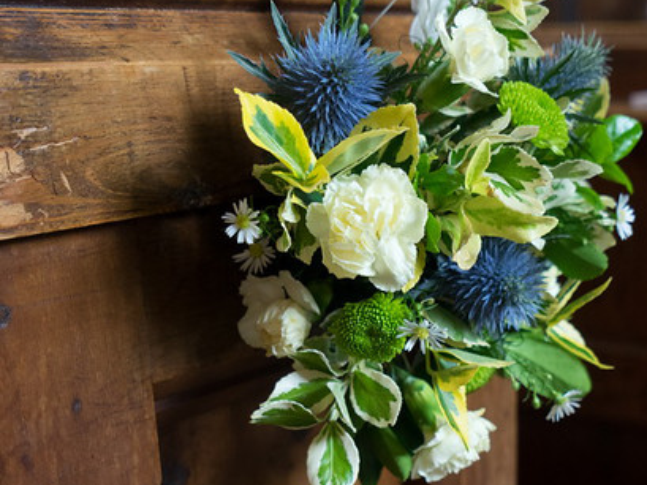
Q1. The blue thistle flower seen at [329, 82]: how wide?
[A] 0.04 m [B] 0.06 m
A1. [B] 0.06 m

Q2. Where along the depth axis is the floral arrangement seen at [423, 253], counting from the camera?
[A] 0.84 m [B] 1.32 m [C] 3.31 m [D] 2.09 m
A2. [A] 0.84 m

